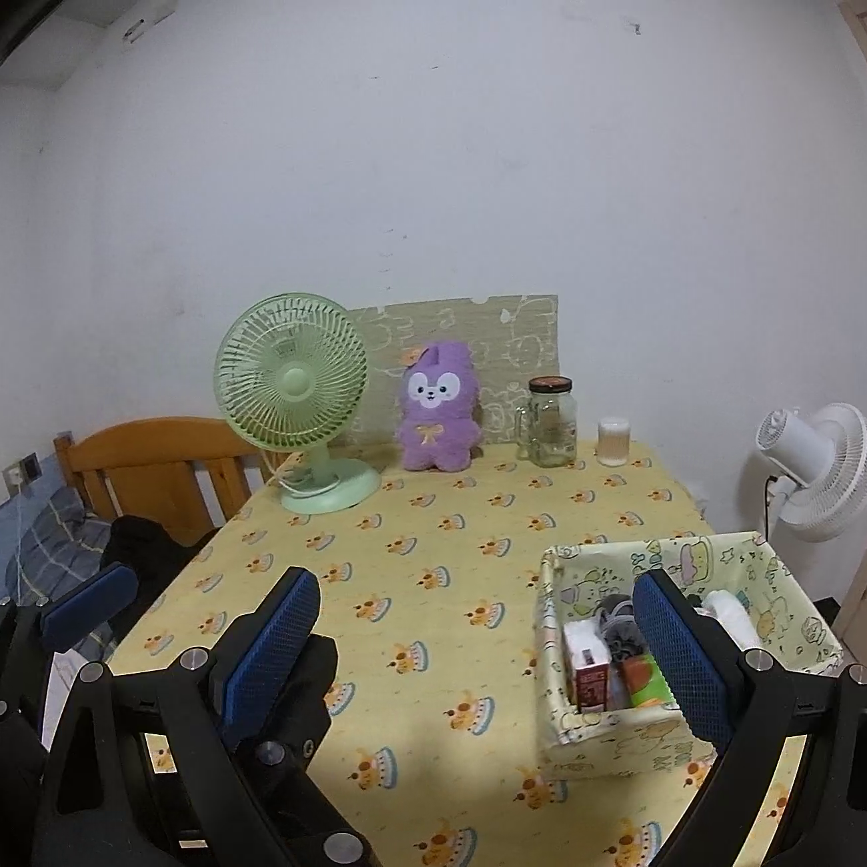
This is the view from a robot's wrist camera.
**Question:** Suppose the photo fades out column by column, beginning on the left. Is the yellow cartoon-print fabric basket at pixel <635, 739> gone before the middle of the picture?
**Answer:** no

**Question:** After a quarter turn counterclockwise, is the purple plush rabbit at pixel <439, 431> below or above the green fan at pixel <291, 362>?
**Answer:** above

**Question:** With pixel x growing to the right, is the x of the green fan at pixel <291, 362> minus the x of the purple plush rabbit at pixel <439, 431> positive or negative?
**Answer:** negative

